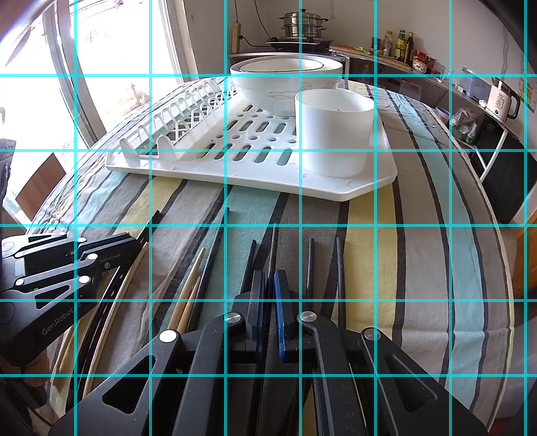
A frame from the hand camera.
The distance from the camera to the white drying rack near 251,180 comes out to 165 millimetres.
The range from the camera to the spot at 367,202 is 164 millimetres.
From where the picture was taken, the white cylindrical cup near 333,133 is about 135 millimetres away.
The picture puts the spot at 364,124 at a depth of 129 millimetres.
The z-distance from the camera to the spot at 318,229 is 152 millimetres.
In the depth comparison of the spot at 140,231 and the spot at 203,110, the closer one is the spot at 140,231.
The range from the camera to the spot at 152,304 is 124 millimetres.
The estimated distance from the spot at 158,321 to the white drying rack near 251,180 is 128 millimetres.
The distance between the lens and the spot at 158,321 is 117 millimetres.
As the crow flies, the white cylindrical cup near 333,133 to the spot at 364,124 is 26 millimetres.
